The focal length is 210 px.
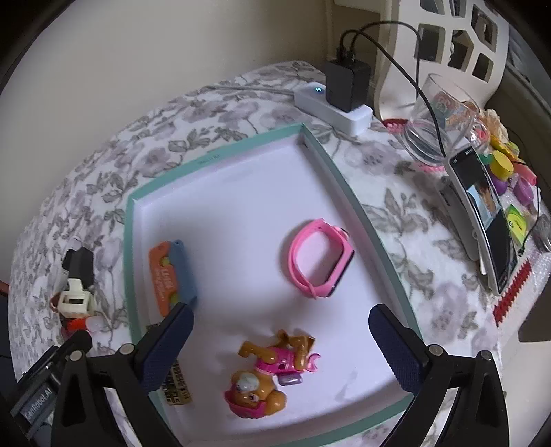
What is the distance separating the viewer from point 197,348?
0.532ft

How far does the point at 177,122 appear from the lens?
0.993 ft

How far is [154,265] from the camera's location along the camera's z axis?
0.174 m

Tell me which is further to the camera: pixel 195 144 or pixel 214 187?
pixel 195 144

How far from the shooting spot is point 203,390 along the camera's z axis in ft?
0.479

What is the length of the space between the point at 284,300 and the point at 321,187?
0.117 m

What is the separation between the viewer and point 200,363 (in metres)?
0.157

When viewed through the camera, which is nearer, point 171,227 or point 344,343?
point 344,343

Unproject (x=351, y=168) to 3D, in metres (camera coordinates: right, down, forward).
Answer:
(0.081, -0.083, 0.218)

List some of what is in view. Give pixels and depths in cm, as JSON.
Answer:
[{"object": "teal-rimmed tray", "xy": [220, 151], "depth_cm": 21.3}, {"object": "pink watch", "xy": [320, 258], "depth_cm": 18.1}]

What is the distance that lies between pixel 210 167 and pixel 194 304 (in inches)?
6.00

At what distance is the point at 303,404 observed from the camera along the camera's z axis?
0.443 feet

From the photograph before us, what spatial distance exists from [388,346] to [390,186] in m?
0.179

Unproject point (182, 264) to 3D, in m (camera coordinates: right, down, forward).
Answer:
(-0.088, 0.020, 0.177)

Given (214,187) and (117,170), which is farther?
(117,170)

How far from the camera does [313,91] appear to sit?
245 millimetres

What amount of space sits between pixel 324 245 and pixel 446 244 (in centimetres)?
13.5

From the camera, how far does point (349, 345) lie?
15.0 cm
